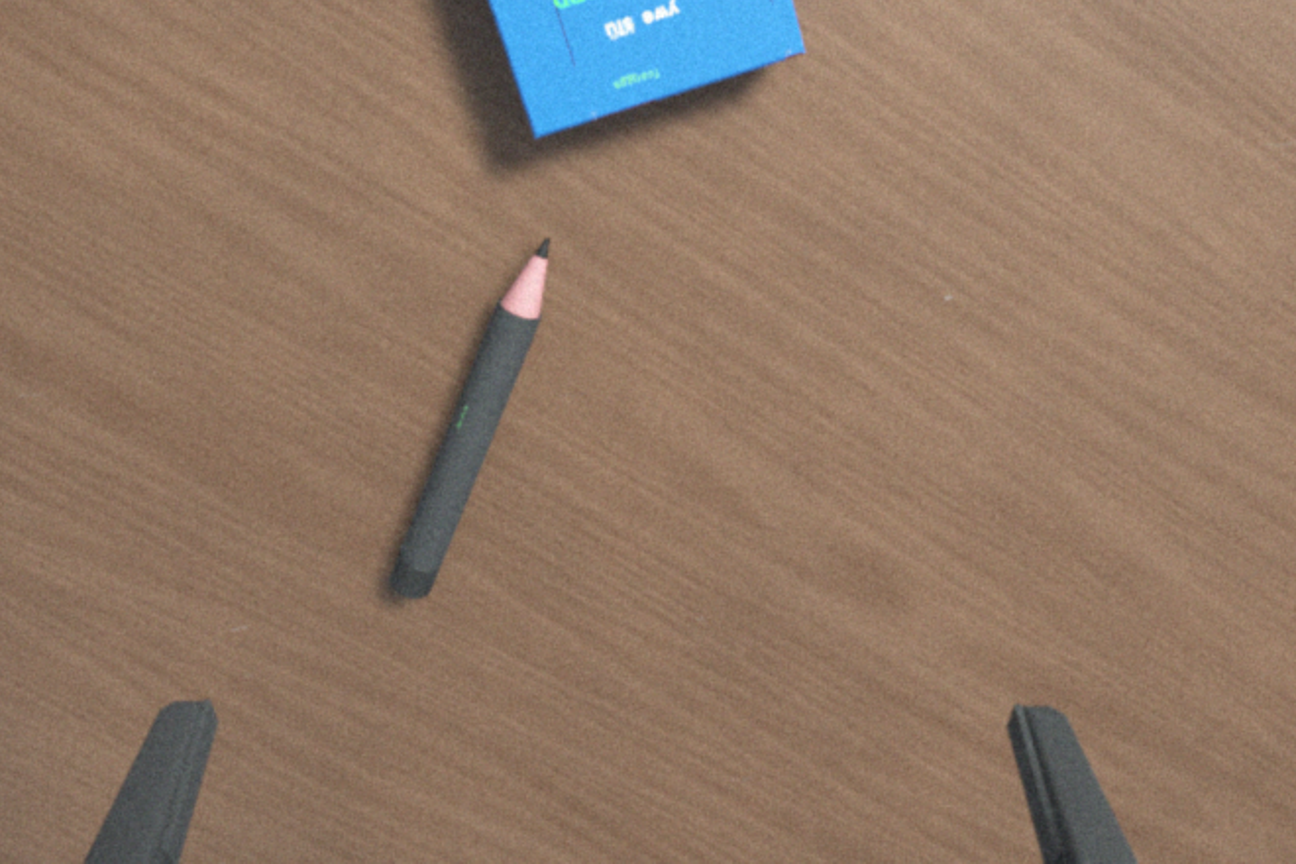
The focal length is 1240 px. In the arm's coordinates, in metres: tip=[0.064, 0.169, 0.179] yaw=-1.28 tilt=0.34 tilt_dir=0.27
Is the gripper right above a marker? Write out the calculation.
Marker: pixel (472, 431)
Spot straight below the gripper: (607, 215)
Error right in the picture ≈ -0.038 m
Error up in the picture ≈ -0.060 m
Picture right, in the arm's axes = (cos(yaw), sin(yaw)) = (cos(-1.28), sin(-1.28)) = (0.287, -0.958)
Picture up, in the arm's axes = (-sin(yaw), cos(yaw)) = (0.958, 0.287)
Move = error right × picture right + error up × picture up = -0.038 × (0.287, -0.958) + (-0.060) × (0.958, 0.287) = (-0.068, 0.019) m
Goal = tip + move = (0.064, 0.169) + (-0.068, 0.019) = (-0.004, 0.188) m
Distance to move = √((-0.068)² + 0.019²) = 0.071 m
Lined up (within 0.02 m)? 0.071 ≥ 0.02, so no
